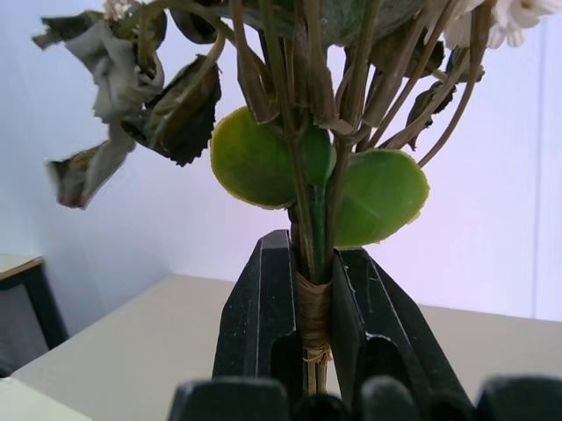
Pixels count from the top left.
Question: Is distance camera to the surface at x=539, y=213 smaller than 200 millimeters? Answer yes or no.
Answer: No

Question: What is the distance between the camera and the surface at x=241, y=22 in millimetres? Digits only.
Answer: 69

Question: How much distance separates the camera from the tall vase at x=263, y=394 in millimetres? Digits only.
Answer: Not in the image

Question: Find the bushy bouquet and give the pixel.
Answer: x=313, y=307

